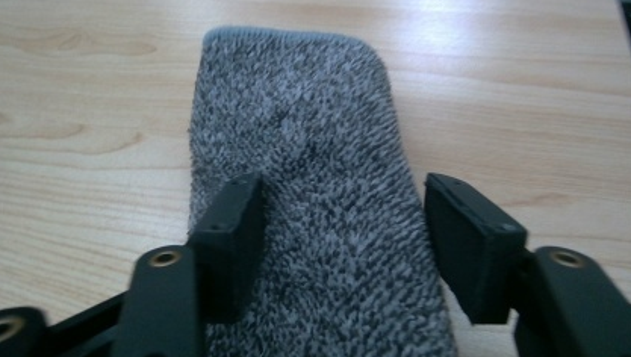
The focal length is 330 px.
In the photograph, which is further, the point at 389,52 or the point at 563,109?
the point at 389,52

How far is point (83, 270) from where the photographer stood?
0.127 meters

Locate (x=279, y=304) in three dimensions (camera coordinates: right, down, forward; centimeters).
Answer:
(-0.9, 3.1, 7.9)

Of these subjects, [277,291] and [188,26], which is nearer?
[277,291]

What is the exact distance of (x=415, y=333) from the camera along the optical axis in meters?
0.071

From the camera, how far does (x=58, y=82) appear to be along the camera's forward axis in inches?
7.13

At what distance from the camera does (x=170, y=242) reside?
128 millimetres

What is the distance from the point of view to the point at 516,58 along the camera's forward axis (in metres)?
0.150

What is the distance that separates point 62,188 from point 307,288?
0.431 feet

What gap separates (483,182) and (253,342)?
0.100 m

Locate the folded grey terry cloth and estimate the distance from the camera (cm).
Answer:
(315, 171), 9.0 cm

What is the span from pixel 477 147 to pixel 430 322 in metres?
0.085

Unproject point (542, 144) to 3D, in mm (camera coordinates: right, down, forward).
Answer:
(90, -14, 129)

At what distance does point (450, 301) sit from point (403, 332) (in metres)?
0.031

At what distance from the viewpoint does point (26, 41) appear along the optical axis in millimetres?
203

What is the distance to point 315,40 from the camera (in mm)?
109

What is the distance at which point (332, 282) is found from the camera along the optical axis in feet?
0.257
